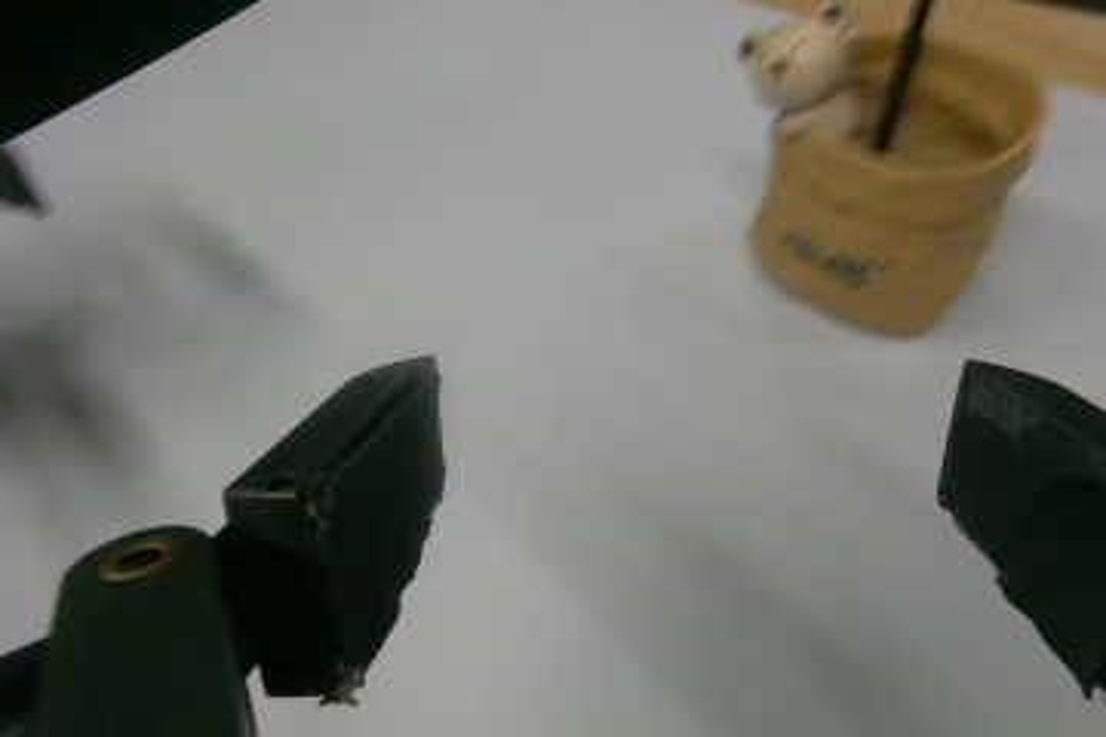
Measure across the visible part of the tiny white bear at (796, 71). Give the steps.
Actual size ≈ 2.6 cm
Endpoints: (752, 74), (847, 68)
Size in pixels = √((847 − 752)² + (74 − 68)²) = 95 px
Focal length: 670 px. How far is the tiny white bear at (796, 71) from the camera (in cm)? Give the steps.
Depth = focal length × actual size / size in pixels = 670 × 2.6 / 95 = 18.3 cm
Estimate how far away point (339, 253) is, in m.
0.320
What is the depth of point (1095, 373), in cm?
22.2
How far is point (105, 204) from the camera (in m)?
0.376
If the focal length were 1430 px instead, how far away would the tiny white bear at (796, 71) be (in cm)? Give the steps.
Depth = focal length × actual size / size in pixels = 1430 × 2.6 / 95 = 39.1 cm
